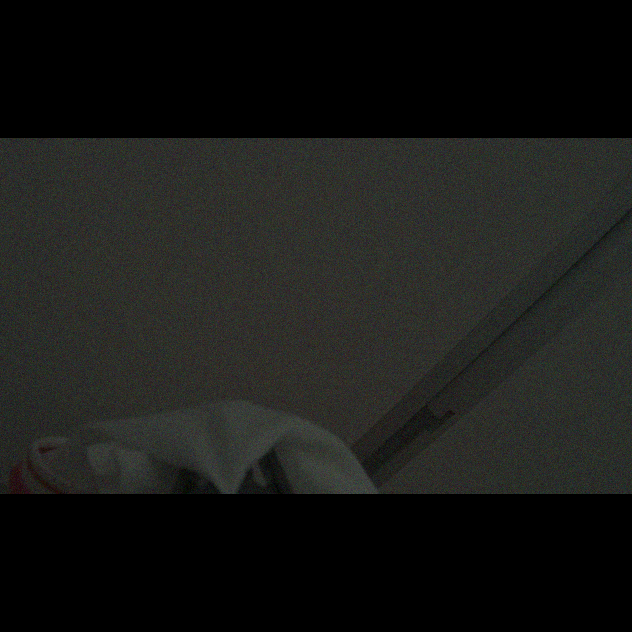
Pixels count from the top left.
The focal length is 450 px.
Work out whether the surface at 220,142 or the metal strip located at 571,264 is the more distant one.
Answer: metal strip located at 571,264
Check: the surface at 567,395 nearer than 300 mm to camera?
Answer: Nope
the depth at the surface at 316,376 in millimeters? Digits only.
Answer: 513
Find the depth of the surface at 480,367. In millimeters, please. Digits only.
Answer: 534
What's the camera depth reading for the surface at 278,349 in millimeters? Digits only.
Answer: 497
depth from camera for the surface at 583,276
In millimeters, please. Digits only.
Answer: 510
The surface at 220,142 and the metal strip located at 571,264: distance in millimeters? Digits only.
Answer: 363
